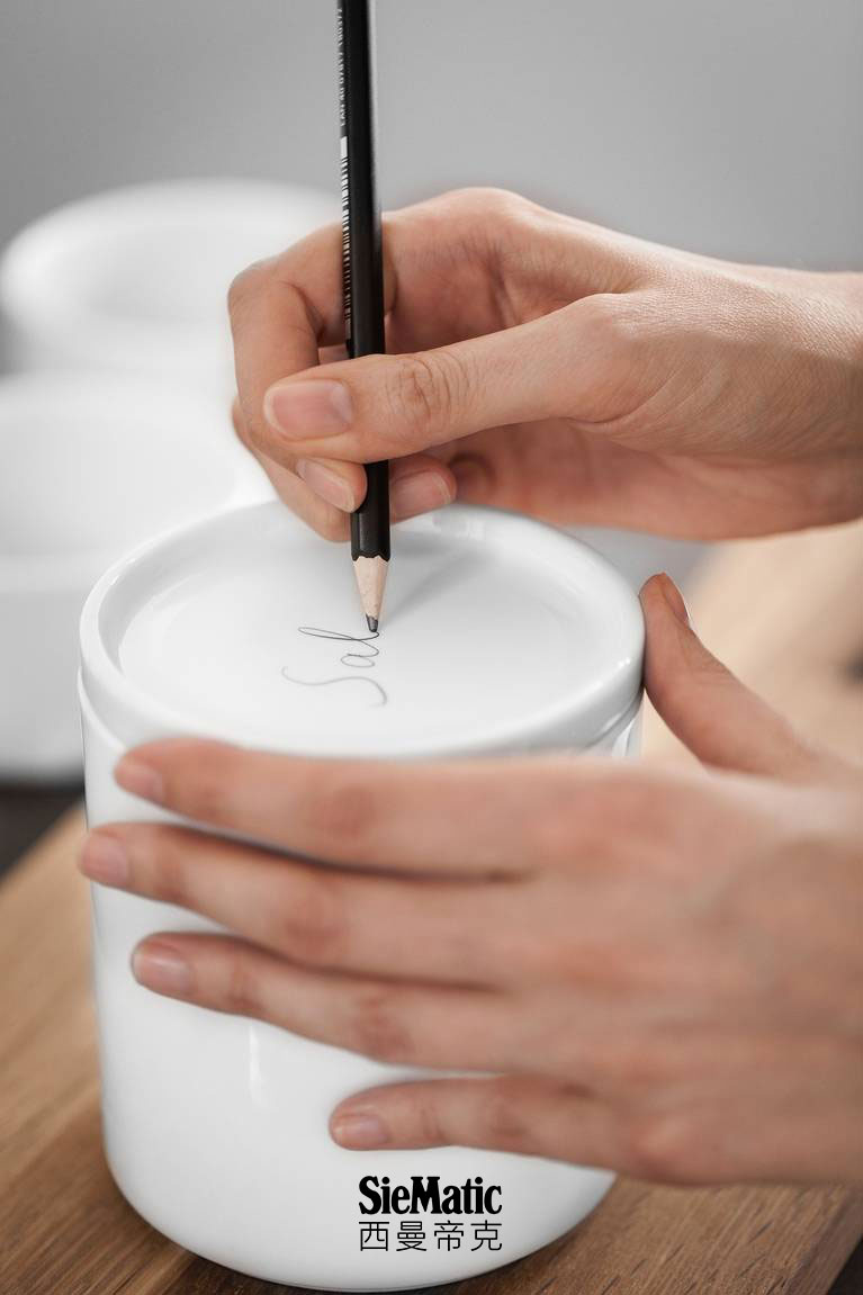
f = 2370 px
In camera coordinates, the ceramic lid at pixel (x=318, y=658) has a depth of 17.3in.
Measured from the camera, point (x=60, y=1010) is 20.5in away.
Measured from the camera, point (x=545, y=734) is 15.9in away.
Along the camera's viewing axis, point (x=501, y=1072) is 15.7in out.
